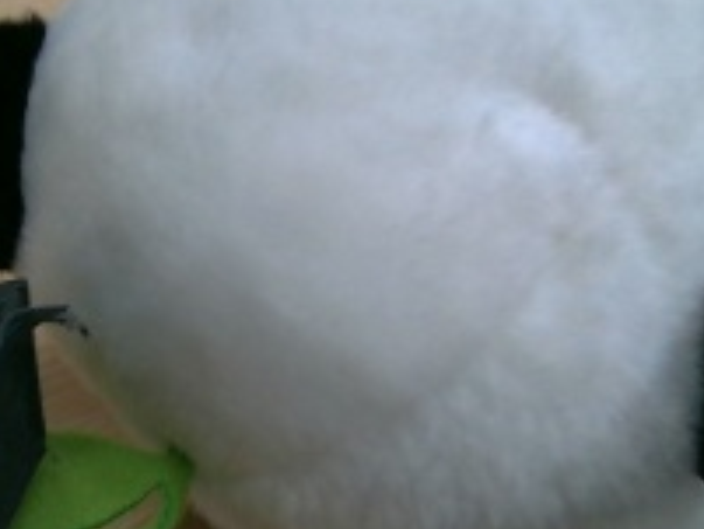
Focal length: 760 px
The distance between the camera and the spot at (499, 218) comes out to 95 mm.
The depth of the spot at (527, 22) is 104 mm.
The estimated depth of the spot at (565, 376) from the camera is 98 mm.
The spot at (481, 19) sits 103 mm from the camera.
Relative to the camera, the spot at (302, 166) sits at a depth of 96 mm.
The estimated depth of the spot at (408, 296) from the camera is 92 mm.
